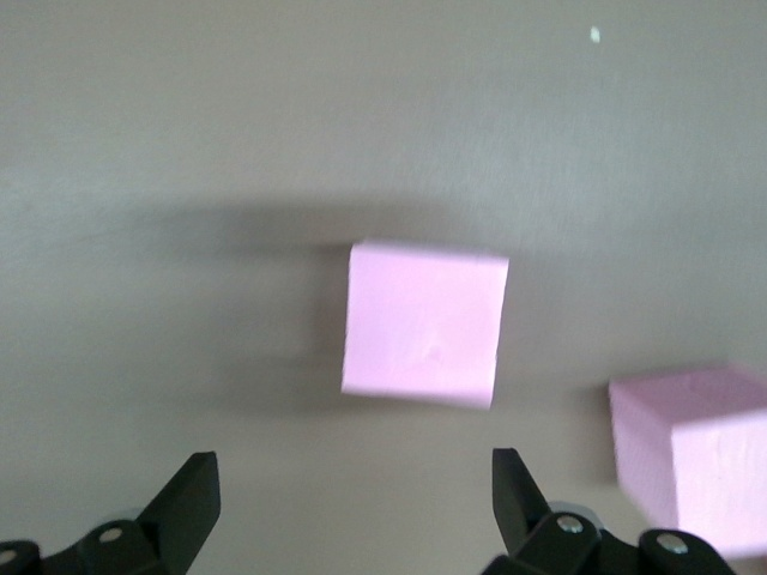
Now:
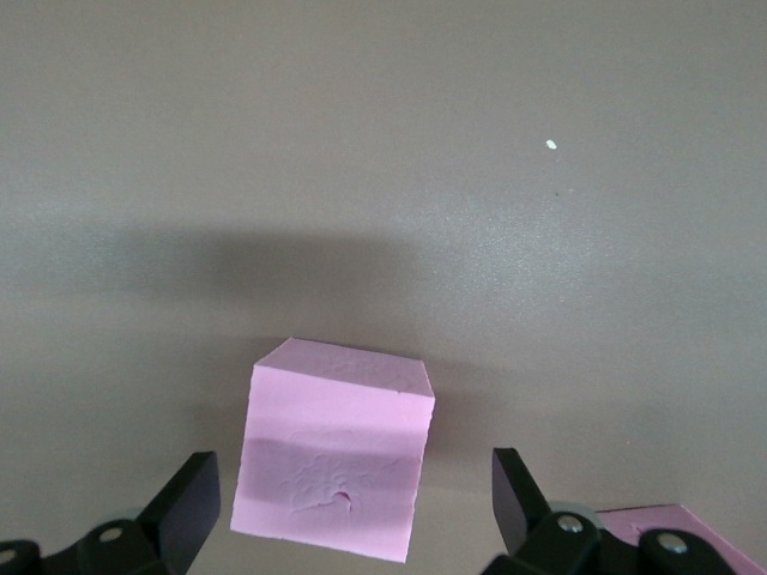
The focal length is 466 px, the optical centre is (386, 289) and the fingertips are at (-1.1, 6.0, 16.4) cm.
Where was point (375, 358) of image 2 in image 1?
[446, 245]
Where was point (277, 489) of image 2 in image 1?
[381, 346]
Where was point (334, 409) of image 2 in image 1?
[422, 279]
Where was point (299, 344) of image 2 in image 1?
[378, 238]
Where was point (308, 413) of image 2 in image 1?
[401, 284]
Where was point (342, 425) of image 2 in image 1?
[430, 292]
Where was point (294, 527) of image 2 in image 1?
[397, 377]
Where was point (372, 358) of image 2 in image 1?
[443, 245]
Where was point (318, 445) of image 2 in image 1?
[411, 308]
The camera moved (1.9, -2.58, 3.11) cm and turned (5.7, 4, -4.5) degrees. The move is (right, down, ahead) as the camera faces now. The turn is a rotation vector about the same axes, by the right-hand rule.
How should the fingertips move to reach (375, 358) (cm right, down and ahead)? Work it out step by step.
In image 1: (446, 245)
Lens distortion: small
Without the rotation = (446, 245) rotated by (-5.7, -4, 4.5) degrees = (414, 295)
Disparity in y = 295 − 358 = -63 px
Pixels from centre = 295 − 289 = 6 px
Depth = (focal length × move down − pixels from centre × move ahead) / disparity = (466 × (-2.58) − 6 × 3.11) / (-63) = (-1202.28 − 18.66) / (-63) = -1220.94 / (-63) = 19.4 cm
Right of the camera = (x − centre x) × depth / focal length = (375 − 386) × 19.4 / 466 = -0.5 cm
Down from the camera = (y − centre y) × depth / focal length = (358 − 289) × 19.4 / 466 = 2.9 cm
From the fingertips = (right, down, depth) − fingertips = (-0.5, 2.9, 19.4) − (-1.1, 6.0, 16.4) = (0.6, -3.1, 3.0) cm
Between the fingers? no
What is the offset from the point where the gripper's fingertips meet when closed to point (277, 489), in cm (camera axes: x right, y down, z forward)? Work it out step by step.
In image 1: (381, 346)
Lens distortion: small
Without the rotation = (381, 346) rotated by (-5.7, -4, 4.5) degrees = (342, 392)
Disparity in y = 392 − 489 = -97 px
Pixels from centre = 392 − 289 = 103 px
Depth = (focal length × move down − pixels from centre × move ahead) / disparity = (466 × (-2.58) − 103 × 3.11) / (-97) = (-1202.28 − 320.33) / (-97) = -1522.61 / (-97) = 15.7 cm
Right of the camera = (x − centre x) × depth / focal length = (277 − 386) × 15.7 / 466 = -3.7 cm
Down from the camera = (y − centre y) × depth / focal length = (489 − 289) × 15.7 / 466 = 6.7 cm
From the fingertips = (right, down, depth) − fingertips = (-3.7, 6.7, 15.7) − (-1.1, 6.0, 16.4) = (-2.6, 0.7, -0.7) cm
Between the fingers? maybe
